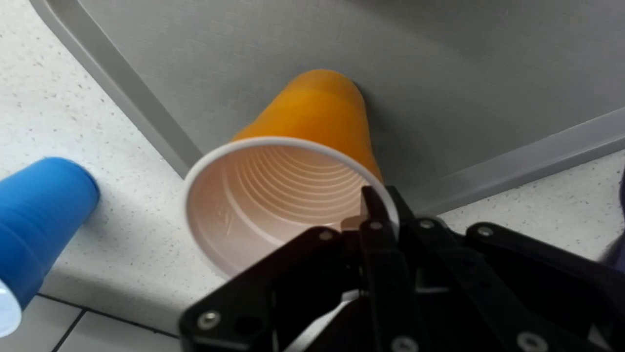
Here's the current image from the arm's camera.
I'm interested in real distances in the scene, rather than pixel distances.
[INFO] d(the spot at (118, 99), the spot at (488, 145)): 26 cm.
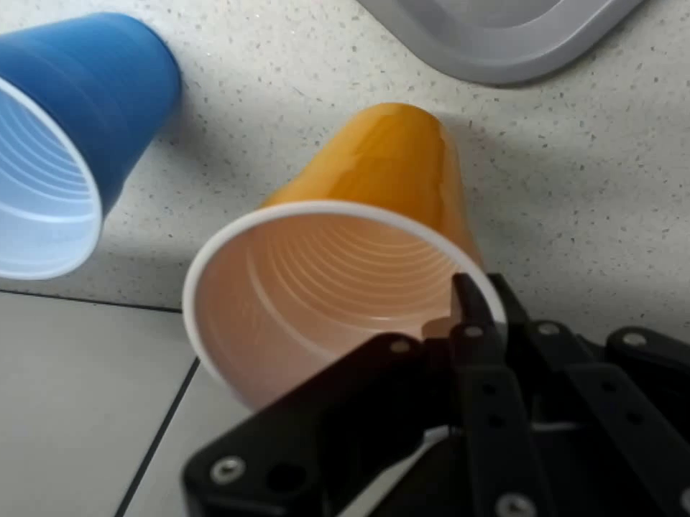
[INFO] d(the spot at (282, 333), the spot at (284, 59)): 15 cm.
